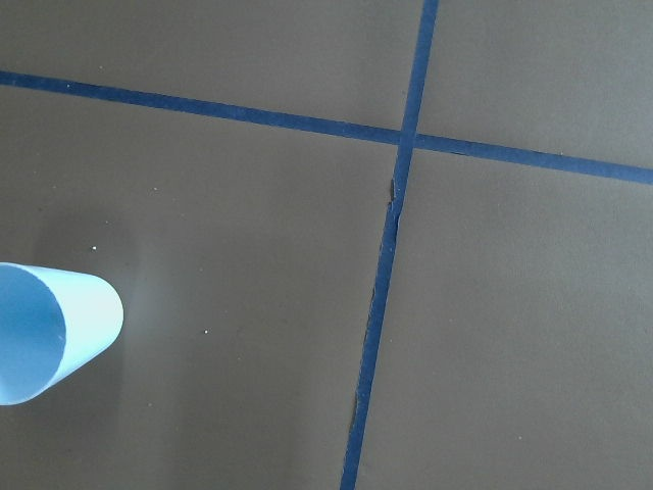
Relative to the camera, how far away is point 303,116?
0.331m

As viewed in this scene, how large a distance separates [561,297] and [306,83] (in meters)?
0.229

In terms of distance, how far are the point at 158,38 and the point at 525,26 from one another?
0.258 m

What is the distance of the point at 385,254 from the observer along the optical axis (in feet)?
1.073

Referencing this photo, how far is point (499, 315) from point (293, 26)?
24.7 cm

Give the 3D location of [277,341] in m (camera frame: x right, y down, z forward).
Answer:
(-0.036, 0.069, 0.330)

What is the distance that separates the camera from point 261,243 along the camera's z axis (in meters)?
0.332

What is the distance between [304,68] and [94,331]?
0.220m

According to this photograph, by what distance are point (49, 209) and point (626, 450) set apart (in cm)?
43.6

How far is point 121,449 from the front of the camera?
1.098ft

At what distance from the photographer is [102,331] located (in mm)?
298

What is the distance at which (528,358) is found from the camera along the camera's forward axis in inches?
12.65

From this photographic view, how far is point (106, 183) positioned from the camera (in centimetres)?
33.8

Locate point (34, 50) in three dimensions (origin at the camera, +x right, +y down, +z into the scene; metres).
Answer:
(-0.214, -0.141, 0.342)

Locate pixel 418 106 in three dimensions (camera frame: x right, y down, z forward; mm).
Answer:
(63, -95, 327)

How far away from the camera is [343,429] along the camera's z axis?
0.327 meters

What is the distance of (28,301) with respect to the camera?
12.43 inches

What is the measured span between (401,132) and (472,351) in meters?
0.159
